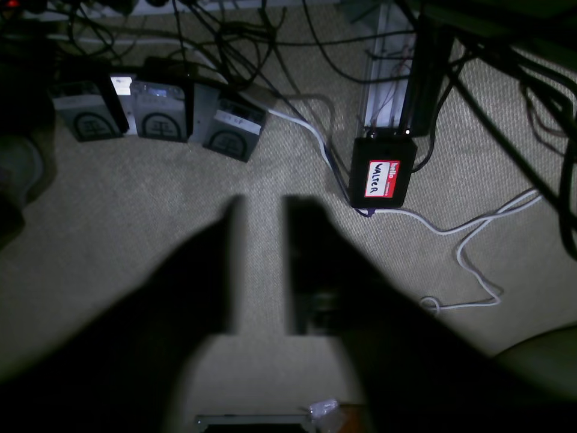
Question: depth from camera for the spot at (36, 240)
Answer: About 0.716 metres

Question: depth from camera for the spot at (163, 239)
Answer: About 0.716 metres

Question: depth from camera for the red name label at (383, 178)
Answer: About 0.568 metres

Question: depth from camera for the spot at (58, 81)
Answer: About 0.491 metres

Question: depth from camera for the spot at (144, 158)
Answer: About 0.601 metres

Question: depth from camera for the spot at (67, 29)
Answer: About 0.458 metres

